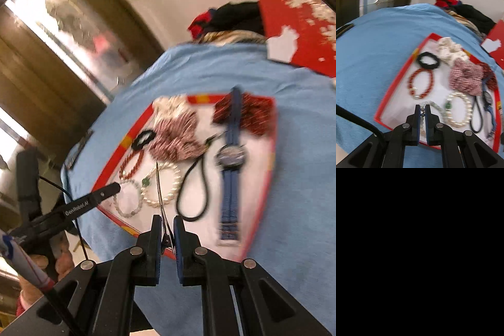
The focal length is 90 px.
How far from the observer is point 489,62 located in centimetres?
34.3

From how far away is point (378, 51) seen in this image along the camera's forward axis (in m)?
0.185

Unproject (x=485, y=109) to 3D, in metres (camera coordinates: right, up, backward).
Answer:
(0.163, -0.063, -0.180)

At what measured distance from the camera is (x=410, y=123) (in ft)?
0.265

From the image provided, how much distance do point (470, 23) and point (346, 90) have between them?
27.49 inches

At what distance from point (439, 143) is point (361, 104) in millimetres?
129

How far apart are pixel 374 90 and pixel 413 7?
0.532m

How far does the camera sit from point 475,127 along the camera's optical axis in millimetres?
154

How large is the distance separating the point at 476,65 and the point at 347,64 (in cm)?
28.4

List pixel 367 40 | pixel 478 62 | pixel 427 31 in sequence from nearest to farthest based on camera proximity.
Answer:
pixel 367 40 < pixel 478 62 < pixel 427 31

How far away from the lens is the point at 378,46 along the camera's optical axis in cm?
19.2

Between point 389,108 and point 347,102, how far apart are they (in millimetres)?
79

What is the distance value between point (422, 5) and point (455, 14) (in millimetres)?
236

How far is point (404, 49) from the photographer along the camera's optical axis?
0.682ft

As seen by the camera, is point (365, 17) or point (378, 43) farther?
point (365, 17)

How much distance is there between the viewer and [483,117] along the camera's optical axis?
17.3cm

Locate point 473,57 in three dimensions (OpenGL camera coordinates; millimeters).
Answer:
(170, 84, -250)

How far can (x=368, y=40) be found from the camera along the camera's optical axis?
0.642 ft

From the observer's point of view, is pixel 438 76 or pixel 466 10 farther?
pixel 466 10

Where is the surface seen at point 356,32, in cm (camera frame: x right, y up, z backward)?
(-20.0, 15.8, -20.2)

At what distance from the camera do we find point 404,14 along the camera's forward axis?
1.079 ft

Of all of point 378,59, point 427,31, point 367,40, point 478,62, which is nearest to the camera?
point 378,59

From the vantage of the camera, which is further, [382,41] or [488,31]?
[488,31]
